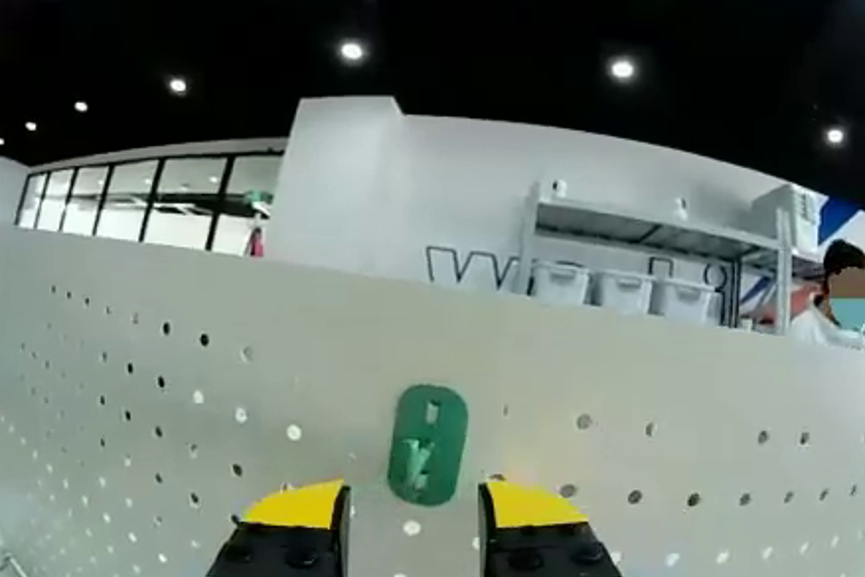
I need the board seen at [684, 415] at the green hook. Do I move it left or right in the picture?
Answer: left
Measured against the white pegboard seen at [131, 376], does the green hook sit left or right in the frame?
Answer: right
The white pegboard seen at [131, 376] is fixed in place. Closer to the camera or farther from it: which way does the board seen at [684, 415] have to go to reach it?
Answer: farther
Does the green hook have a width smaller than 6 centimetres? (yes/no)
Answer: yes
